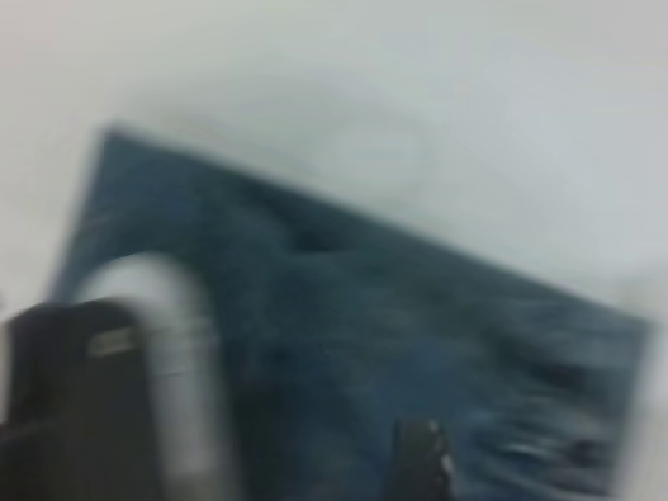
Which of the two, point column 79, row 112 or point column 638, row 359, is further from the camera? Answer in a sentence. That would be point column 79, row 112.
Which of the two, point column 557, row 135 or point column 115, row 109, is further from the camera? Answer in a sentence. That would be point column 115, row 109.
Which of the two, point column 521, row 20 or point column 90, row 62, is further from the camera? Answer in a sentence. That would be point column 90, row 62.
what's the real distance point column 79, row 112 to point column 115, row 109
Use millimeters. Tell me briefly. About 21 millimetres apart.
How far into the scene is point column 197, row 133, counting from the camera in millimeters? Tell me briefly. Close to 372 millimetres.
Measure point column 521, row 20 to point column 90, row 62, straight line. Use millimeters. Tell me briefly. Just about 213 millimetres.
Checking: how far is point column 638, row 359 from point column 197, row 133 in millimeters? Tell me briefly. Around 221 millimetres.
